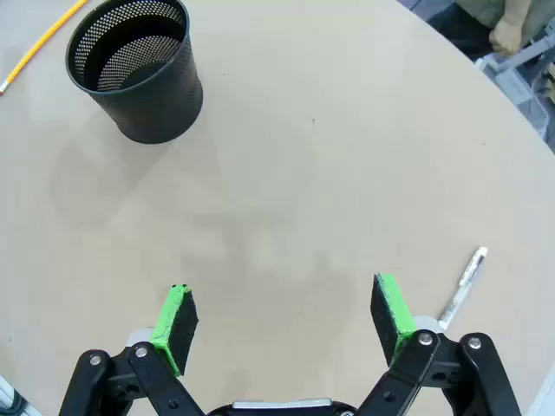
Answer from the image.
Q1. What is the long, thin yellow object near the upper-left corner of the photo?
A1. It is a pencil.

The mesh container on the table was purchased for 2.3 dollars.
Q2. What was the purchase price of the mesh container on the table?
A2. 2.3 dollars

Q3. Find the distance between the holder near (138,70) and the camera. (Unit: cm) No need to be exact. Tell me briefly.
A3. The range from the camera to the holder near (138,70) is 24 centimeters.

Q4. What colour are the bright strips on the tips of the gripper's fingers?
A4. The strips on the fingertips are green.

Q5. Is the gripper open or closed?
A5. The gripper is open.

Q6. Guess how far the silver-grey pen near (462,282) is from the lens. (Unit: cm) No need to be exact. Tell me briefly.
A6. Seen from the camera, the silver-grey pen near (462,282) lies at a depth of 28 centimeters.

